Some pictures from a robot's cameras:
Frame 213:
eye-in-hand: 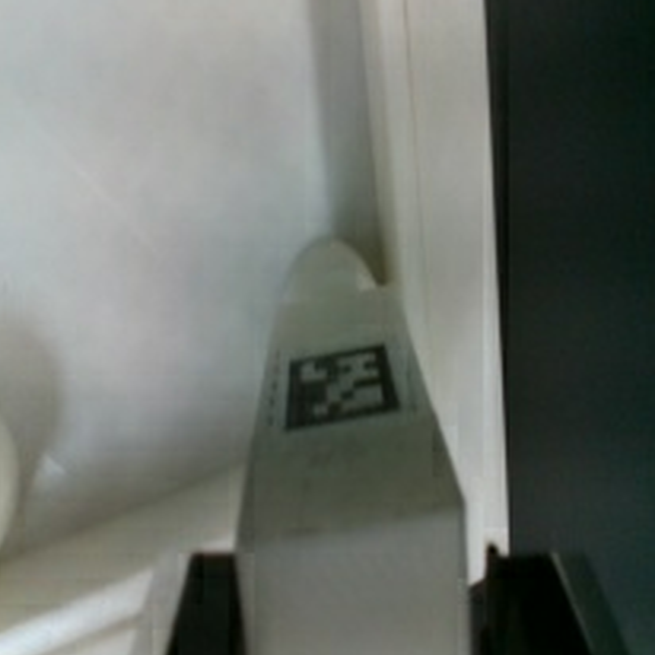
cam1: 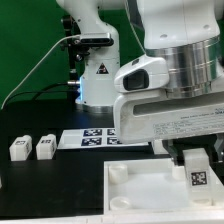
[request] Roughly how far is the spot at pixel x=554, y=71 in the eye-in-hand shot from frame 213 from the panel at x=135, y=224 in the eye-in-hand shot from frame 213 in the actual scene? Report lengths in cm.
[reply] 13.1
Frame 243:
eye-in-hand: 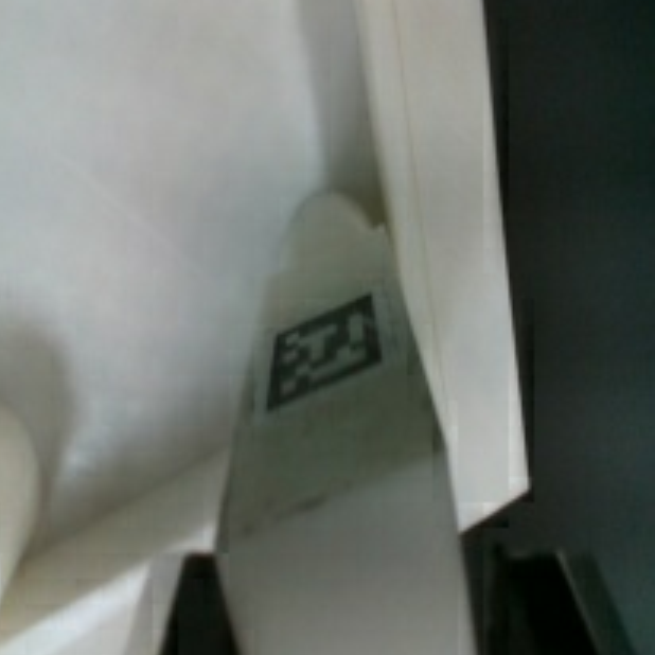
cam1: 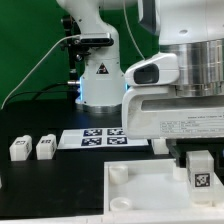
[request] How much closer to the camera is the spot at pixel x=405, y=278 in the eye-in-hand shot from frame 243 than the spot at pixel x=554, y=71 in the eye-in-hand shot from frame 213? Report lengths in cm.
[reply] 2.7
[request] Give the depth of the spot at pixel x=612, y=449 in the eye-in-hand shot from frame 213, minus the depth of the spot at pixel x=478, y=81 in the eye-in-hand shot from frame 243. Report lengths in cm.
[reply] 6.1
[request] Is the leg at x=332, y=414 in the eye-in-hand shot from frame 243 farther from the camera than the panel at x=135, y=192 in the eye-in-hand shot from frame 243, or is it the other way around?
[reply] panel
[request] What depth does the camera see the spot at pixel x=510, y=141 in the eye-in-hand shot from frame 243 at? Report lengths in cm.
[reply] 15.1
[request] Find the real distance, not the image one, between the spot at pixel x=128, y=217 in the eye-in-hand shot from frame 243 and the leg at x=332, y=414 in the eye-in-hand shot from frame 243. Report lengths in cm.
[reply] 10.0
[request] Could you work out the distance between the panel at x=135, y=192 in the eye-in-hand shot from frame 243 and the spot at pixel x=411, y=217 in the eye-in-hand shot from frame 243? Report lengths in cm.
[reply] 7.9
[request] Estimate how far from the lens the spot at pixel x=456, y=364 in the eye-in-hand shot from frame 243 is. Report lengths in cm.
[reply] 13.5
